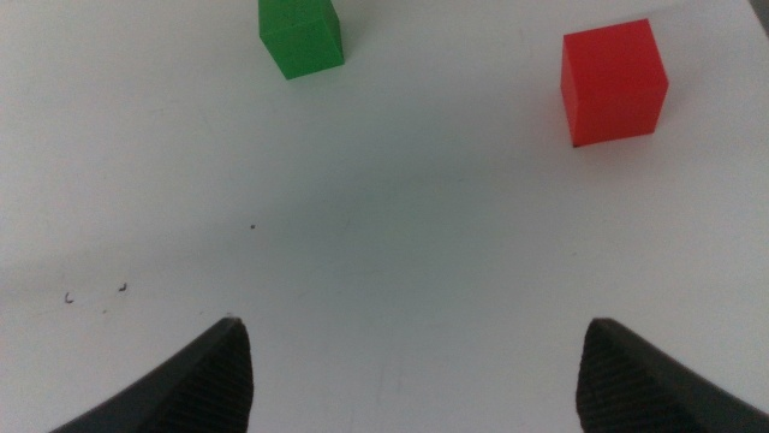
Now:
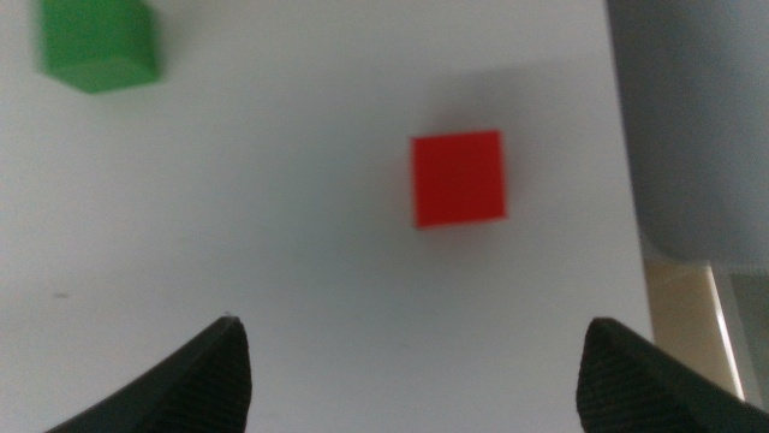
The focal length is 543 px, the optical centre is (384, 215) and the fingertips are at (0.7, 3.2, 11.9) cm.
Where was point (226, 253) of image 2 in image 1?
[394, 183]
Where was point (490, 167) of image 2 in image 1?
[645, 49]
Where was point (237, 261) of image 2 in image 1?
[404, 189]
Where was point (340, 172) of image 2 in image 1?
[498, 109]
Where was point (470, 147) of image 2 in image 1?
[622, 36]
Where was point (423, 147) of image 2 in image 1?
[576, 42]
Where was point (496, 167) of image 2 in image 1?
[651, 48]
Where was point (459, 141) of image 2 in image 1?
[611, 33]
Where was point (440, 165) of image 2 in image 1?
[596, 53]
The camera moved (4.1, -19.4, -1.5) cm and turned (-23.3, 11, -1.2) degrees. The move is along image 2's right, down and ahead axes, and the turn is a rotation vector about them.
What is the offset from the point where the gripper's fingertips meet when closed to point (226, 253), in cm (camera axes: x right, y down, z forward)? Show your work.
In image 1: (394, 183)
Lens distortion: small
Without the rotation = (394, 183) rotated by (23.3, -11, 1.2) degrees = (285, -62)
Shift in y = -62 - 253 = -315 px
Pixels from centre = -62 - 215 = -277 px
Depth = (focal length * move down - pixels from centre * move ahead) / shift = (543 * (-19.4) - (-277) * (-1.5)) / (-315) = (-10534.2 - 415.5) / (-315) = -10949.7 / (-315) = 34.8 cm
Right of the camera = (x - centre x) * depth / focal length = (226 - 384) * 34.8 / 543 = -10.1 cm
Down from the camera = (y - centre y) * depth / focal length = (253 - 215) * 34.8 / 543 = 2.4 cm
From the fingertips = (right, down, depth) - fingertips = (-10.1, 2.4, 34.8) - (0.7, 3.2, 11.9) = (-10.8, -0.8, 22.9) cm
Between the fingers? no
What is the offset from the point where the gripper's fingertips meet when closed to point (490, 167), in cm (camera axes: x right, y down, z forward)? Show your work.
In image 1: (645, 49)
Lens distortion: small
Without the rotation = (645, 49) rotated by (23.3, -11, 1.2) degrees = (576, -211)
Shift in y = -211 - 167 = -378 px
Pixels from centre = -211 - 215 = -426 px
Depth = (focal length * move down - pixels from centre * move ahead) / shift = (543 * (-19.4) - (-426) * (-1.5)) / (-378) = (-10534.2 - 639) / (-378) = -11173.2 / (-378) = 29.6 cm
Right of the camera = (x - centre x) * depth / focal length = (490 - 384) * 29.6 / 543 = 5.8 cm
Down from the camera = (y - centre y) * depth / focal length = (167 - 215) * 29.6 / 543 = -2.6 cm
From the fingertips = (right, down, depth) - fingertips = (5.8, -2.6, 29.6) - (0.7, 3.2, 11.9) = (5.1, -5.8, 17.7) cm
Between the fingers? no
